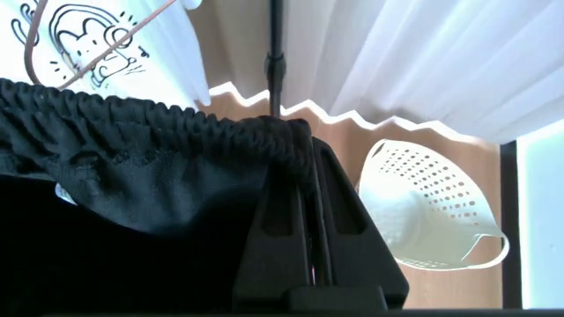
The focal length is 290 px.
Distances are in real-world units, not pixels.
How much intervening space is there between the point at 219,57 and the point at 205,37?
0.362ft

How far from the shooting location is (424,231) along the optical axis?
44.51 inches

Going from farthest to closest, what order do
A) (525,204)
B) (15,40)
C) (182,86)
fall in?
1. (525,204)
2. (182,86)
3. (15,40)

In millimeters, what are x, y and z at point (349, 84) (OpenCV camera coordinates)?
(262, -295, 1097)

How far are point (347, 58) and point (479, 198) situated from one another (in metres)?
0.639

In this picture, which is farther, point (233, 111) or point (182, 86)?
point (233, 111)

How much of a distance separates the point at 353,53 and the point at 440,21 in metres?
0.258

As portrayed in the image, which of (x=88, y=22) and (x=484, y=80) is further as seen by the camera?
(x=484, y=80)

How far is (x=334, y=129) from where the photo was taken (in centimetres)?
135.7

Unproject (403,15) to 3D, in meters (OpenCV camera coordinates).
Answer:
(0.330, -0.395, 0.766)

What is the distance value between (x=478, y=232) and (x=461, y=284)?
0.393 metres

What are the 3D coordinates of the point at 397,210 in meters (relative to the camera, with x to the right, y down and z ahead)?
(0.500, 0.211, 1.224)

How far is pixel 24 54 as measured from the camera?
0.434m

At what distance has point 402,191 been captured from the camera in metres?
1.237

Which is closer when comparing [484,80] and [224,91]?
[484,80]

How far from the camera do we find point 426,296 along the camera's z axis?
1.149 m

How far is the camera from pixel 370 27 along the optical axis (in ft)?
2.670

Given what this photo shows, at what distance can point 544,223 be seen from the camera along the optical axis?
103.2 centimetres

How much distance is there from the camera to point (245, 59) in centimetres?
107.6

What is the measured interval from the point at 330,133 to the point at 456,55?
1.981 ft

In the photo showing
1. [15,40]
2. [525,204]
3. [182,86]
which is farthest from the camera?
[525,204]

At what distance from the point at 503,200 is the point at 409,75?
758mm

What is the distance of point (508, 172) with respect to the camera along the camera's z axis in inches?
49.44
